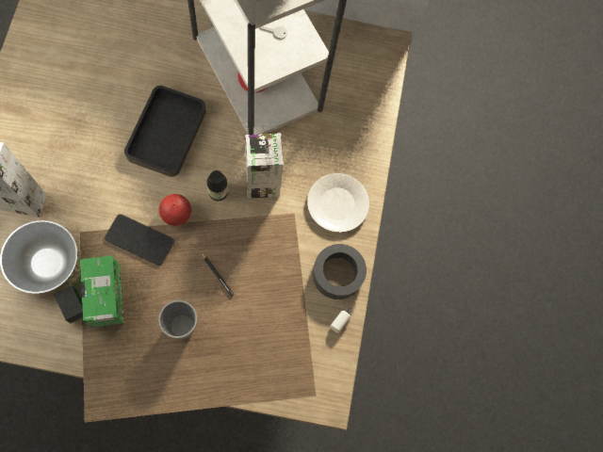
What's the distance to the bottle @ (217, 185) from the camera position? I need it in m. approximately 1.51 meters
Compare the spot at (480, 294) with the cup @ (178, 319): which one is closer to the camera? the cup @ (178, 319)
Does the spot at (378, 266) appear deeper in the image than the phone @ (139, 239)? yep
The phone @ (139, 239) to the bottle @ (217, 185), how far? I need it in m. approximately 0.21 meters
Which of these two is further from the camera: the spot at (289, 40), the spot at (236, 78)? the spot at (236, 78)
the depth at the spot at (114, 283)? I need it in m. approximately 1.43 meters
